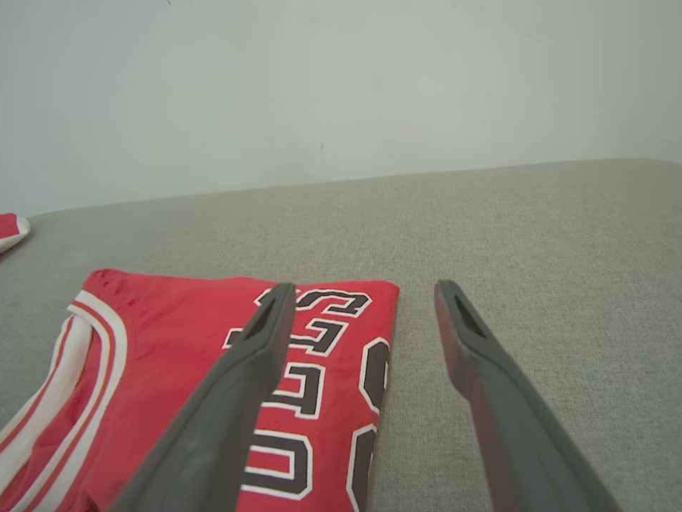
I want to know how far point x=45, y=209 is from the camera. 0.811 m
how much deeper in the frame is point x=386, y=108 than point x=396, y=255 0.285 m
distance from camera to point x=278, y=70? 0.573 m
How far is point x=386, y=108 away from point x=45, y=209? 0.765 m
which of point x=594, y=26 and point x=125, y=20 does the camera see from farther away point x=125, y=20
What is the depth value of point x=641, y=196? 0.312 m
